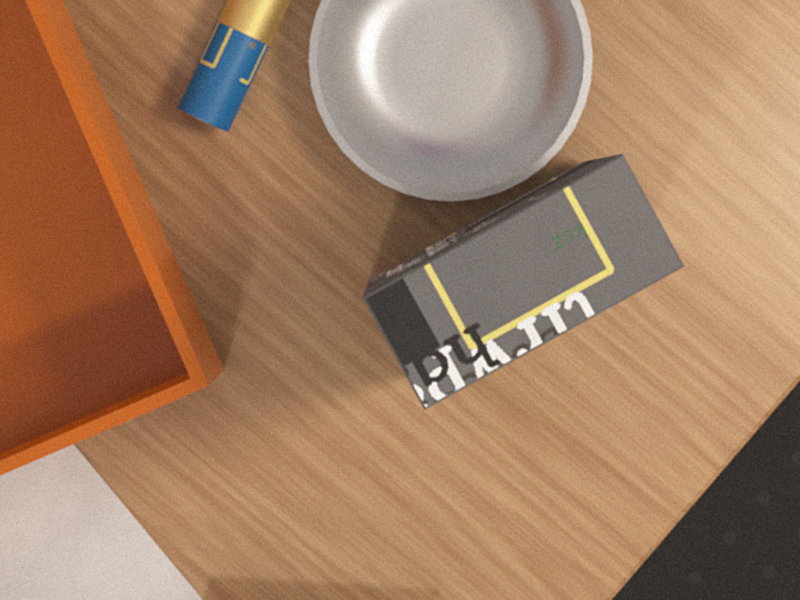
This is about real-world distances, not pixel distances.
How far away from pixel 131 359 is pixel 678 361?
20.6 cm

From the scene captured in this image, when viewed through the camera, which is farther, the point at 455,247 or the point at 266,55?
the point at 266,55

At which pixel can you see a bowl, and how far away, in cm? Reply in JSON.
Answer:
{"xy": [450, 88], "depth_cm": 90.5}

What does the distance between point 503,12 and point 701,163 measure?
9.3 cm

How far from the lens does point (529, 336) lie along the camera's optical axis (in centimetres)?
75.0

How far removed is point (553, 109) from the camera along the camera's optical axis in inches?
35.32

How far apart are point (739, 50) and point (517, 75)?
84 millimetres

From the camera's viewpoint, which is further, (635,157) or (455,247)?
(635,157)

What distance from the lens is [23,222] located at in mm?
907

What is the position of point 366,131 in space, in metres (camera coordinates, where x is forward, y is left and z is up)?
(0.899, 0.012, 0.062)

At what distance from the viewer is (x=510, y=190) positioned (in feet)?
2.99

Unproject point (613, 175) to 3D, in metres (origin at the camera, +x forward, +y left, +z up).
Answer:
(0.748, -0.066, 0.038)

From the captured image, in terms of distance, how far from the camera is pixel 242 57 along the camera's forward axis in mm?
888

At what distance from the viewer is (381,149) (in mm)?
898

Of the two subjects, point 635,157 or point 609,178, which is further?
point 635,157

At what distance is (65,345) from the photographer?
0.91m

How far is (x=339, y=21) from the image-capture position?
895 mm

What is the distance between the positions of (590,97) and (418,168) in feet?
0.23
